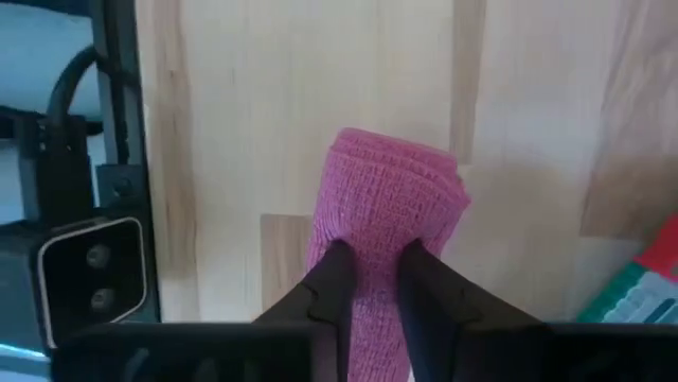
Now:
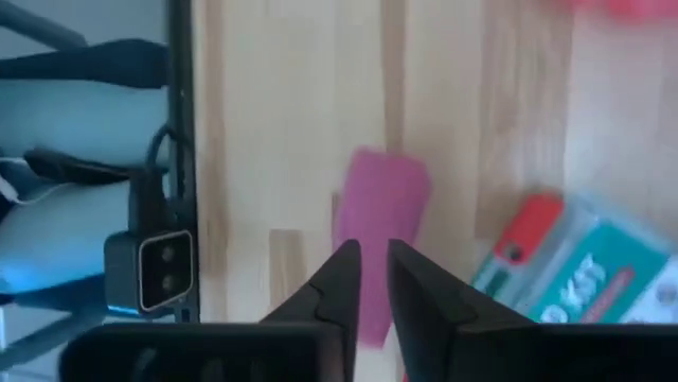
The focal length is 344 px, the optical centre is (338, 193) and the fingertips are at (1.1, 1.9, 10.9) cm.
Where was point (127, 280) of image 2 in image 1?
[23, 305]
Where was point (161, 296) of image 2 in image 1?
[87, 320]
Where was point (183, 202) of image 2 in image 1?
[128, 171]
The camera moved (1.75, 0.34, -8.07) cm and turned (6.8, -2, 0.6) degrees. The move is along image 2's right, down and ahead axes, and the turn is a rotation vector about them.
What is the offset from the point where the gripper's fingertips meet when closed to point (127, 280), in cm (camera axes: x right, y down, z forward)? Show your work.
In image 1: (23, 305)
Lens distortion: small
Corrected for the turn = (23, 305) rotated by (-6.8, 2, -0.6) degrees = (32, 351)
Parallax in x = 32 − 127 = -95 px
Pixels from centre = 32 − 338 = -306 px
Depth = (focal length × move right − pixels from centre × move ahead) / parallax = (344 × 1.75 − (-306) × (-8.07)) / (-95) = (602 − 2469.42) / (-95) = -1867.42 / (-95) = 19.7 cm
Right of the camera ≈ -12.2 cm
Down from the camera ≈ 5.1 cm
From the fingertips = (right, down, depth) − fingertips = (-12.2, 5.1, 19.7) − (1.1, 1.9, 10.9) = (-13.3, 3.2, 8.8) cm
Between the fingers? no
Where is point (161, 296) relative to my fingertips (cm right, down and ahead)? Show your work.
In image 1: (87, 320)
Lens distortion: small
Corrected for the turn = (87, 320) rotated by (-6.8, 2, -0.6) degrees = (94, 368)
Parallax in y = 368 − 296 = 72 px
Pixels from centre = 368 − 193 = 175 px
Depth = (focal length × move down − pixels from centre × move ahead) / parallax = (344 × 0.34 − 175 × (-8.07)) / 72 = (116.96 − (-1412.25)) / 72 = 1529.21 / 72 = 21.2 cm
Right of the camera = (x − centre x) × depth / focal length = (161 − 338) × 21.2 / 344 = -10.9 cm
Down from the camera = (y − centre y) × depth / focal length = (296 − 193) × 21.2 / 344 = 6.3 cm
From the fingertips = (right, down, depth) − fingertips = (-10.9, 6.3, 21.2) − (1.1, 1.9, 10.9) = (-12.0, 4.4, 10.3) cm
Between the fingers? no
